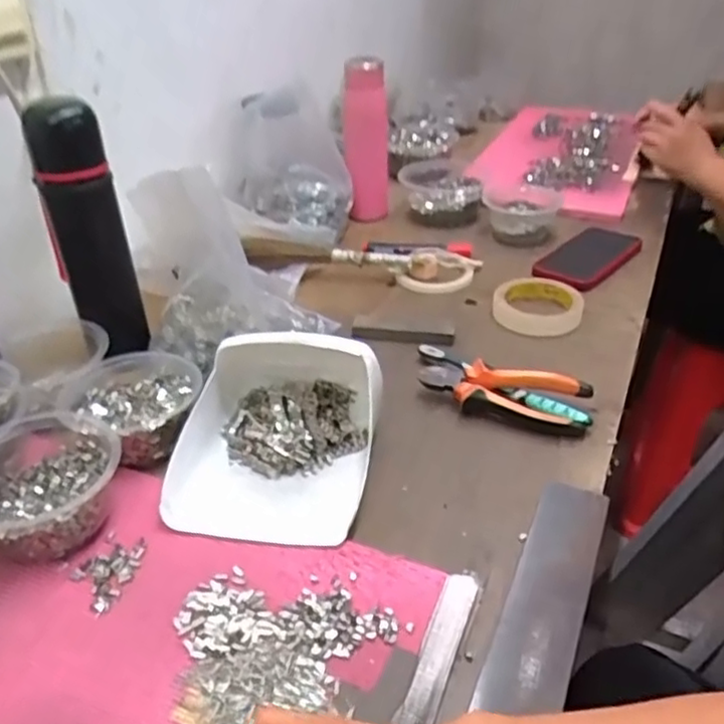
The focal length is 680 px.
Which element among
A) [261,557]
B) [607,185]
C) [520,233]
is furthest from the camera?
[607,185]

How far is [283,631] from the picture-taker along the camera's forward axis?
1.401 feet

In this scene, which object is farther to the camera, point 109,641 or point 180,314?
point 180,314

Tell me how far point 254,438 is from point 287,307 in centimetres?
19.3

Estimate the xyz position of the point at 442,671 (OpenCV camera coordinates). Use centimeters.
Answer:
(4.9, 18.6, 40.9)

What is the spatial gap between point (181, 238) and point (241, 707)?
1.594ft

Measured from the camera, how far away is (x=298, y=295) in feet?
2.757

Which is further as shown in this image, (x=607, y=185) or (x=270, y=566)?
(x=607, y=185)

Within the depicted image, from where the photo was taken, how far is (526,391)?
2.042ft

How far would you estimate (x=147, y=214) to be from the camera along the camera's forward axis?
2.374 ft

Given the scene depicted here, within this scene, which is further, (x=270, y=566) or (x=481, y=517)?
(x=481, y=517)

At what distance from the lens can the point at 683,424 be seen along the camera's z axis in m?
1.325

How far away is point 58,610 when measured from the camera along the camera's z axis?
1.475 ft

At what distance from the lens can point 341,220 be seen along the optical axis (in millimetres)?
930

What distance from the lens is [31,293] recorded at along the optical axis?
713 millimetres

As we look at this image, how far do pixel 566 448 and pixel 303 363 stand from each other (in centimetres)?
24.1

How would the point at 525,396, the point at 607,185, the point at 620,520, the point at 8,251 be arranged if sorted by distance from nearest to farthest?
the point at 525,396 → the point at 8,251 → the point at 607,185 → the point at 620,520

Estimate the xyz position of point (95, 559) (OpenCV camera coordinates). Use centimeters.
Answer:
(-18.8, 13.9, 47.9)

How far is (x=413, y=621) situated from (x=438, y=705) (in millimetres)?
53

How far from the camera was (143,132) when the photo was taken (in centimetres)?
84.7

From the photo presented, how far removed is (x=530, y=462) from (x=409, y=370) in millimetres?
168

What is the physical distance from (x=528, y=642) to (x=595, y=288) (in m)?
0.488

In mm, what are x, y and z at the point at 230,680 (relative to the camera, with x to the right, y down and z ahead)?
(-77, 188, 401)
